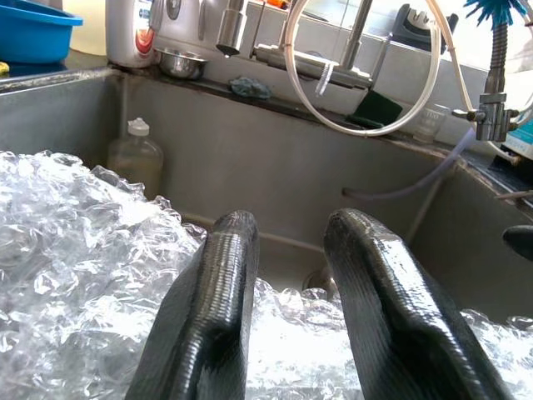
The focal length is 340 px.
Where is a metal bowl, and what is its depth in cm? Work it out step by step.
Pixel: (176, 64)
Edges: (159, 60), (203, 68)
Size in the image = sqrt((203 - 159)^2 + (68 - 60)^2) = 45 px
True size ≈ 6.5 cm
Depth = focal length * true size / size in the image = 340 * 6.5 / 45 = 49.1 cm
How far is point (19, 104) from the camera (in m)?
0.32
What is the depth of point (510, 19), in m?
0.34
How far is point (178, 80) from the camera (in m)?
0.52
